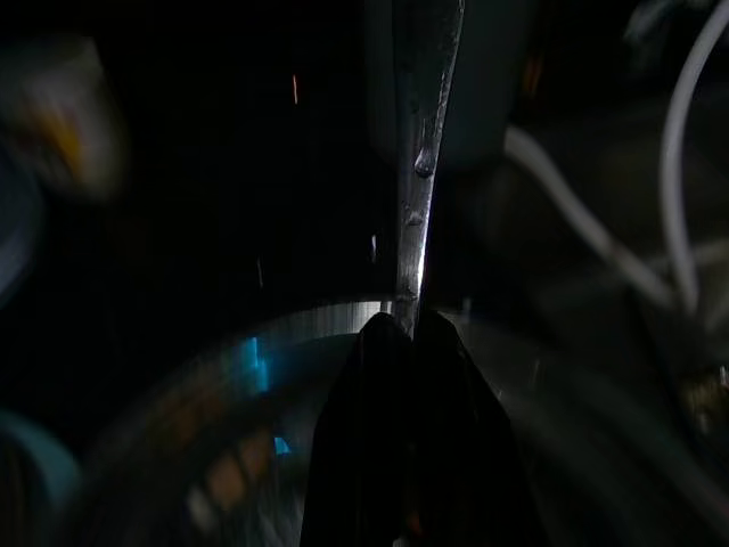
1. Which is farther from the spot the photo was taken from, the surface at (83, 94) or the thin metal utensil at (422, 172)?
The surface at (83, 94)
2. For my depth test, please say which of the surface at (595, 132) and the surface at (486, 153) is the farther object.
The surface at (595, 132)
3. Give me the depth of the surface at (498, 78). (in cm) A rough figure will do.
About 31 cm
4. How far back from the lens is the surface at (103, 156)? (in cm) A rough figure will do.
About 32 cm
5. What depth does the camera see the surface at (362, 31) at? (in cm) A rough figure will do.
About 31 cm
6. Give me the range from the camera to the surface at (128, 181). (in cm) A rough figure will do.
About 35 cm
